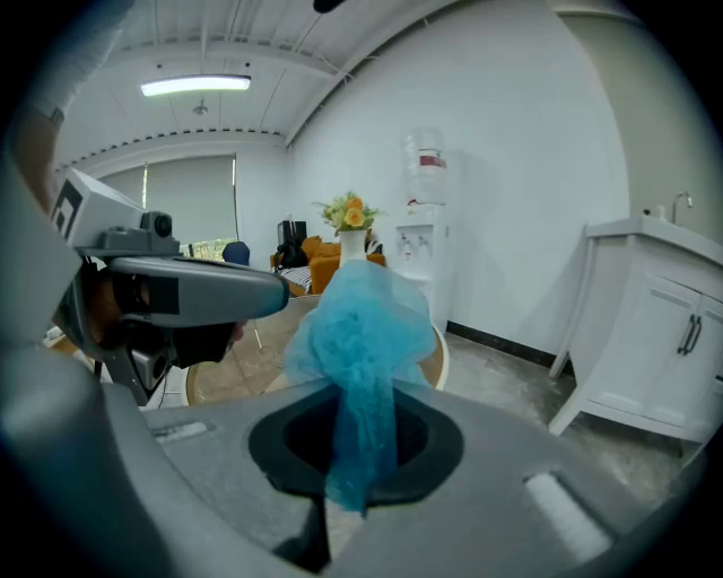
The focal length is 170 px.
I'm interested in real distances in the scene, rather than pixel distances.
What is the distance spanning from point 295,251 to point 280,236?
1.077m

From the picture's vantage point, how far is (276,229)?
314.4cm

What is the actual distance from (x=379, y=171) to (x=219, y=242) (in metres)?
3.100

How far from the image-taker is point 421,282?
94.9 centimetres

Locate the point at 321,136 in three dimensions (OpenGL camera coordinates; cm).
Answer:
(-60.5, 224.1, -198.4)

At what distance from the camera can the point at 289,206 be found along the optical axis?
3.202 meters

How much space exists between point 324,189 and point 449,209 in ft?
6.077

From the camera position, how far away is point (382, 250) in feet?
5.203

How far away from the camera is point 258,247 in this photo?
118.43 inches

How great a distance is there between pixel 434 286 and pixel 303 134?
347.3cm

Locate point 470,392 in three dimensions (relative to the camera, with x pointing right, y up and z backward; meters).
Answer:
(0.521, -0.505, -0.665)

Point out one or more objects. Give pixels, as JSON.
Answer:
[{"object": "blue wad", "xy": [358, 329]}]

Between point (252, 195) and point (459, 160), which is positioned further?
point (252, 195)

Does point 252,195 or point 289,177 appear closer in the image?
point 252,195

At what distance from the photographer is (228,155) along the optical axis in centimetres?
226.1

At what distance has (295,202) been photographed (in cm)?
307.3

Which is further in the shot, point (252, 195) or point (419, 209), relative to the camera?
point (252, 195)

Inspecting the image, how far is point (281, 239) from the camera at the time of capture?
2827 millimetres
